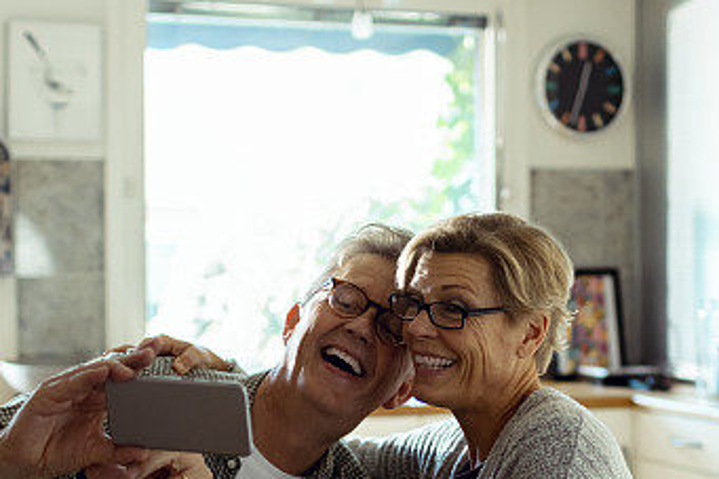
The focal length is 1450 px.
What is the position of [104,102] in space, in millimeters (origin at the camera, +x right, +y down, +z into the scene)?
(-786, -421, 4522)

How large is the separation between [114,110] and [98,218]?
337 millimetres

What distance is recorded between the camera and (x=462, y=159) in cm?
501

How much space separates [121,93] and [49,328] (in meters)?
0.76

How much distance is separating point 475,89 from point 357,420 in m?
3.11

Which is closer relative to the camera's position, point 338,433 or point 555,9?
point 338,433

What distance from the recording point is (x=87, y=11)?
4515mm

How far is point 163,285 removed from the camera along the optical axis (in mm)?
4638

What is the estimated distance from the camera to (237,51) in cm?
477

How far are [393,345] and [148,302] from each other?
274cm

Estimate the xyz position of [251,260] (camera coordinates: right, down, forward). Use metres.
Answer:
(-0.35, 0.07, 4.76)

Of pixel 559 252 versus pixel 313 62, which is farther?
pixel 313 62

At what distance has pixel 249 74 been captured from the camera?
479 centimetres

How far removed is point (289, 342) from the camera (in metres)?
2.06

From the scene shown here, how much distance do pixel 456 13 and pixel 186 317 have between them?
136 centimetres

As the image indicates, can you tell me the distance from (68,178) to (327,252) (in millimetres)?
904

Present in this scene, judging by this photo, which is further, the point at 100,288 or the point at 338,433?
the point at 100,288

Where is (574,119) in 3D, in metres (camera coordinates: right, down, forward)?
(0.74, -0.41, 4.97)

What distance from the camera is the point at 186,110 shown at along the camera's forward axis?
4.71 meters

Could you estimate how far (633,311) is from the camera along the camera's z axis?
16.6ft

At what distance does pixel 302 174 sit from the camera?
486 centimetres
